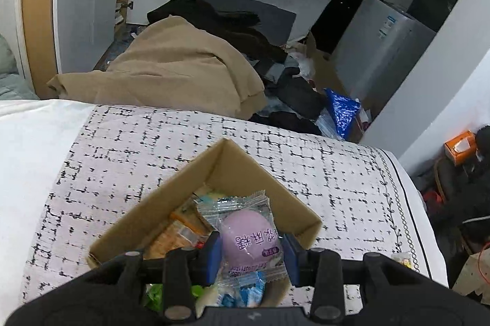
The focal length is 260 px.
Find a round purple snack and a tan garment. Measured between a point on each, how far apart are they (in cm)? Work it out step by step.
Round purple snack: pixel (249, 236), depth ≈ 14.0 cm
Tan garment: pixel (174, 66), depth ≈ 57.2 cm
Gap across the image ≈ 36.3 cm
Depth gap = 57.2 − 14.0 = 43.2 cm
Straight-line distance = √(gap across the image² + depth gap²) = √(36.3² + 43.2²) = 56.4 cm
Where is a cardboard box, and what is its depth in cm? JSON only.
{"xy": [224, 167], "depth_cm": 31.6}
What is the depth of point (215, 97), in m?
0.585
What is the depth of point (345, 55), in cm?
135.7
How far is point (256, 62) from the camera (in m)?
1.290
